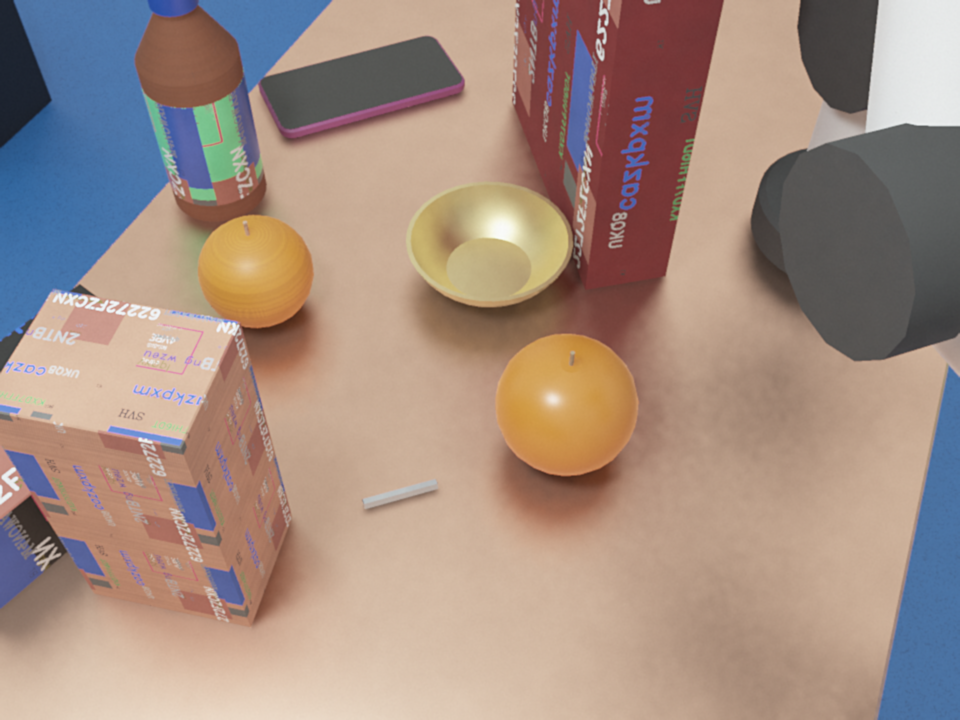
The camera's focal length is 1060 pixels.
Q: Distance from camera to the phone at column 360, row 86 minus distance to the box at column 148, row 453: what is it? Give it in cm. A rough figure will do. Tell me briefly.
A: About 39 centimeters further away.
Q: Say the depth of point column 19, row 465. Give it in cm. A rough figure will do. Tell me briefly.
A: Its depth is about 47 centimeters.
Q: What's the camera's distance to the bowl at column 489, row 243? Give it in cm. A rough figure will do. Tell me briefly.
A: The depth is 73 centimeters.
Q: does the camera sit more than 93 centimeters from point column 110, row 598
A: nope
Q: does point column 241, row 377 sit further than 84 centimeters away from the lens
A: nope
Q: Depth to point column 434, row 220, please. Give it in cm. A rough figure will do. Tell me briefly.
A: I'd estimate 72 centimeters.
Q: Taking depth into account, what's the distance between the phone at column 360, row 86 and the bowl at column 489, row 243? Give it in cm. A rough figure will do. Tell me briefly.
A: That's roughly 19 centimeters.
